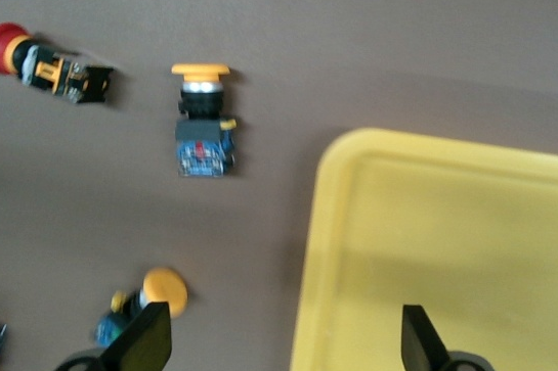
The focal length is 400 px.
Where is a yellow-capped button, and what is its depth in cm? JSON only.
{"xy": [165, 285], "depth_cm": 31.2}
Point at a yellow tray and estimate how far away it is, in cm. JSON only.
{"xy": [515, 244], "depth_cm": 29.7}
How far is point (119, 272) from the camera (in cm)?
33.9
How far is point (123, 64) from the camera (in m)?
0.303
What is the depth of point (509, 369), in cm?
31.8
